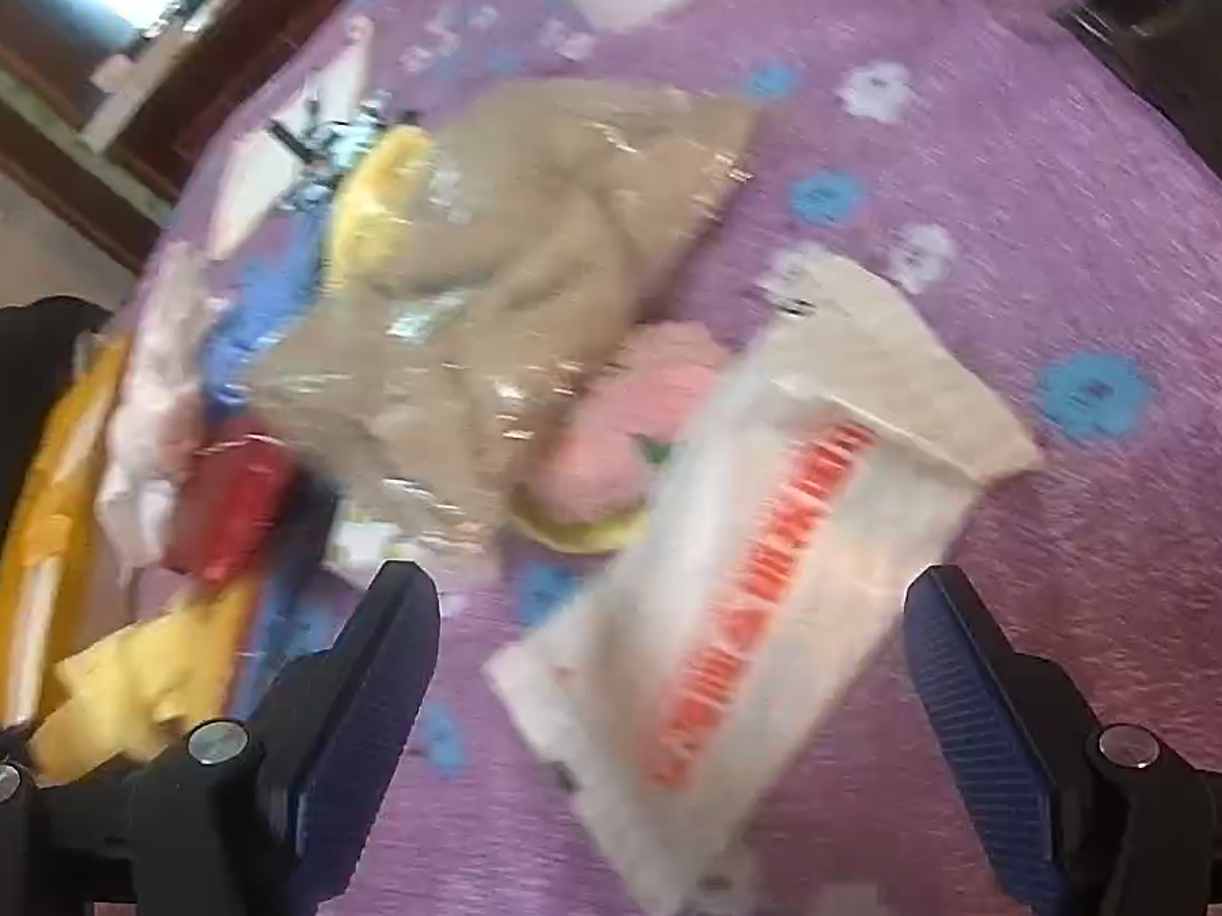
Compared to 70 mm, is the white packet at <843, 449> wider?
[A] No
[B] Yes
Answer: A
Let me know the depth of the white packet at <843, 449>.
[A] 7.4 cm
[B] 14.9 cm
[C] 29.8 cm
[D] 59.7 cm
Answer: B
